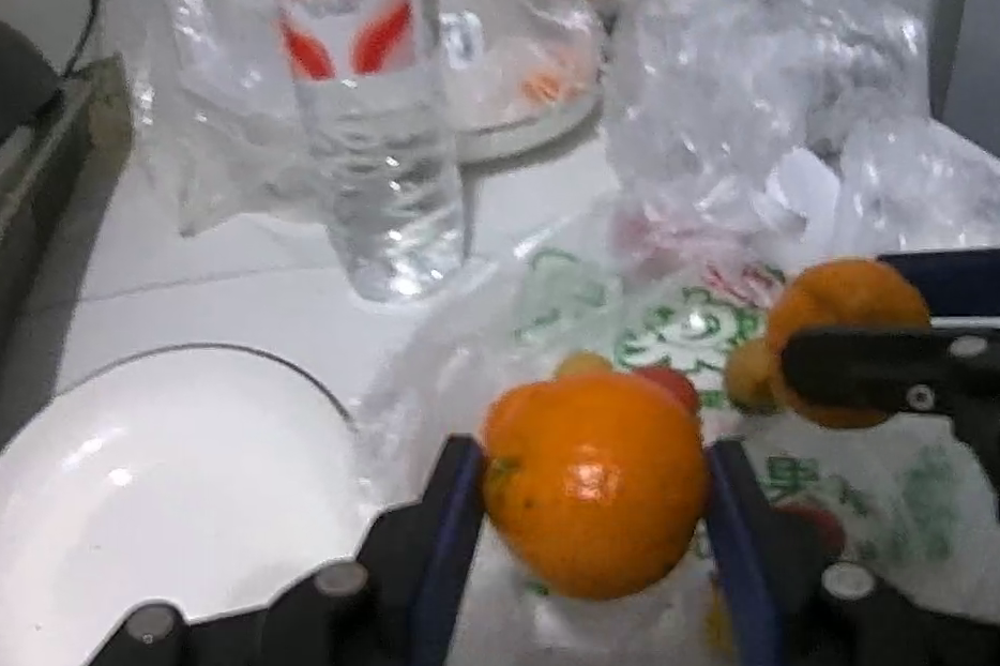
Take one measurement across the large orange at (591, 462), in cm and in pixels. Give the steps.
True size ≈ 4.0 cm
Edge pixels: (574, 376), (618, 597)
Apparent size = √((618 - 574)² + (597 - 376)²) = 225 px
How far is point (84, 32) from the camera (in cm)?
41.6
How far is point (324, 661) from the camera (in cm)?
6.1
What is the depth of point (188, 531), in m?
0.19
